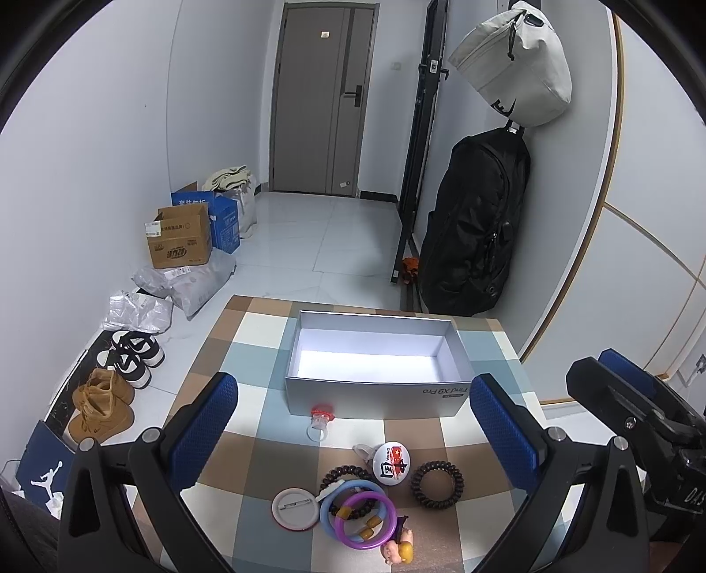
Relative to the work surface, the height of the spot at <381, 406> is 0.025 meters.
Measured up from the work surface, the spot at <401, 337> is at 0.030 meters.
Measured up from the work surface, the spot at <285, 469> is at 0.000 meters.
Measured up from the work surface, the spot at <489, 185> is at 0.193 meters.
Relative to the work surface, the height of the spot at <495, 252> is 0.069 meters.
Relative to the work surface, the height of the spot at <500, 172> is 0.226 meters.
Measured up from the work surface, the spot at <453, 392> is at 0.047 meters.
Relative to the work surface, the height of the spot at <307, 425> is 0.000 meters.
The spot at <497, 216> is 0.143 meters above the work surface.
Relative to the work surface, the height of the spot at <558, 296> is 0.062 meters.
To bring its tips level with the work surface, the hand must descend 0.145 meters.
